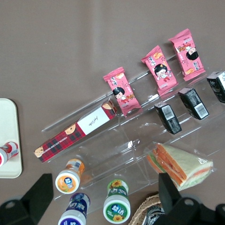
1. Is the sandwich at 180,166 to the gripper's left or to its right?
Right.
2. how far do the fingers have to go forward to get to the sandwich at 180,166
165 mm.
